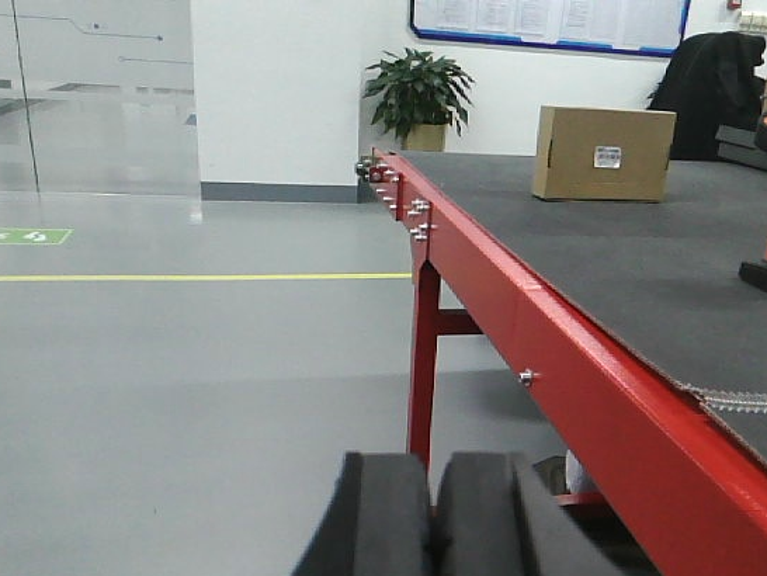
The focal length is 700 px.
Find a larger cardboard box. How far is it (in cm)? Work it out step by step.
Position in the image: (597, 153)
Opposite edges: (537, 151), (667, 158)
Apparent size = √((667 − 537)² + (158 − 151)²) = 130 px
Real size ≈ 19.5 cm
Distance from the camera = focal length × real size / apparent size = 700 × 19.5 / 130 = 105.0 cm
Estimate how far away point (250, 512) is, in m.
1.53
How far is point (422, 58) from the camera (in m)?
4.16
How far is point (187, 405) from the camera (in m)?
1.93
